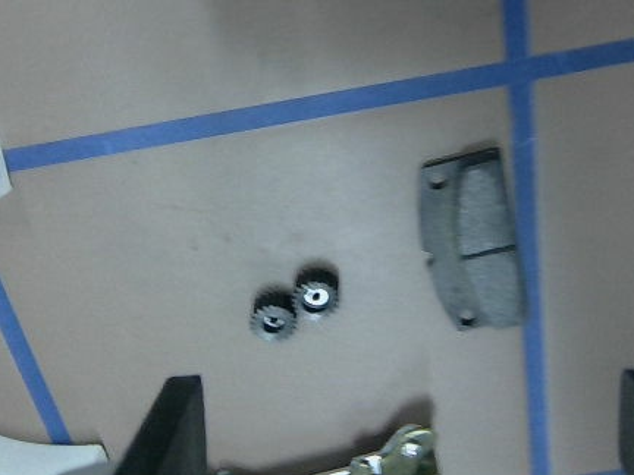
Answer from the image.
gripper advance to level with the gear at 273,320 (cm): 15
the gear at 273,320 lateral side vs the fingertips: left
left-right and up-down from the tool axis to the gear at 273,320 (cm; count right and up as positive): (-5, -4)
